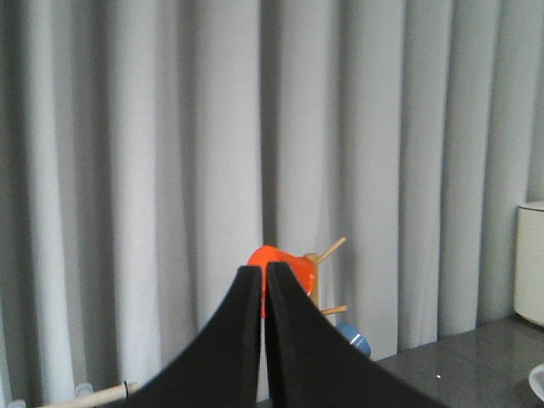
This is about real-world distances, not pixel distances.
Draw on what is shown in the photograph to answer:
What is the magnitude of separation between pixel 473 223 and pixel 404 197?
0.622 feet

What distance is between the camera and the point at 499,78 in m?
0.88

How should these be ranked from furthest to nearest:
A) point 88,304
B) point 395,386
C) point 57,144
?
1. point 88,304
2. point 57,144
3. point 395,386

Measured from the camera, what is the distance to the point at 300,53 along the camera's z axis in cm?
69.4

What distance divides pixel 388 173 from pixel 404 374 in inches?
15.78

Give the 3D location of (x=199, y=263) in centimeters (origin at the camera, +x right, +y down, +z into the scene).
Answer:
(-11.9, 12.4, 68.3)

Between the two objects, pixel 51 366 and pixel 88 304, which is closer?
pixel 51 366

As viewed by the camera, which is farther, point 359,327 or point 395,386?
point 359,327

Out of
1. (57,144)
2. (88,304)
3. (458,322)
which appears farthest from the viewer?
(458,322)

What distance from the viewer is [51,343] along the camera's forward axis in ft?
1.82

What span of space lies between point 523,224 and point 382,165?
40.6 cm

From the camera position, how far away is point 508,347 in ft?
3.06

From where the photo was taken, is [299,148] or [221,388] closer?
[221,388]

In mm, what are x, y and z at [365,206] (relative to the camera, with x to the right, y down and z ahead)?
(171, 35, 765)

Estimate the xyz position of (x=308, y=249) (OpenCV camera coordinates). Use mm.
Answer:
(63, 107, 721)

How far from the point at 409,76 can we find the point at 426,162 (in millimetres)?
168

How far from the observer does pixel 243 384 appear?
0.06m

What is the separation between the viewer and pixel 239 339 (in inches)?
3.01

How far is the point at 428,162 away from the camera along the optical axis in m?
0.81

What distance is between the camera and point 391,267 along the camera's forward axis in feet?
2.57

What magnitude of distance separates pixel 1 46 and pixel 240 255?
0.44 metres

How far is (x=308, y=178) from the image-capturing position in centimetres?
71.8

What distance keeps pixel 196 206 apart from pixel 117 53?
0.25 m
